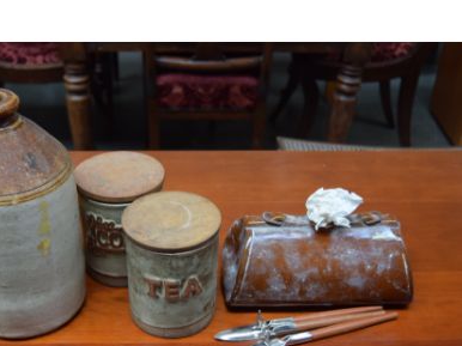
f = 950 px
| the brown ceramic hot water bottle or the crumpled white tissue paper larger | brown ceramic hot water bottle |
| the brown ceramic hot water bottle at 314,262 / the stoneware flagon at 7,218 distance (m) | 0.4 |
